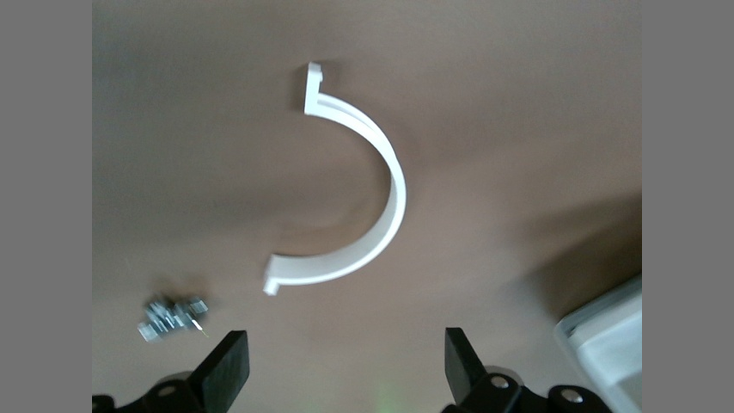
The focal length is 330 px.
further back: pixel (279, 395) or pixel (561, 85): Pixel (279, 395)
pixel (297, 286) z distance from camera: 32.2 cm
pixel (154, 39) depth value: 18.8 cm
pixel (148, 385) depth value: 38.7 cm
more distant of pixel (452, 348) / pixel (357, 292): Pixel (357, 292)
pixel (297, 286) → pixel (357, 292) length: 6.0 cm
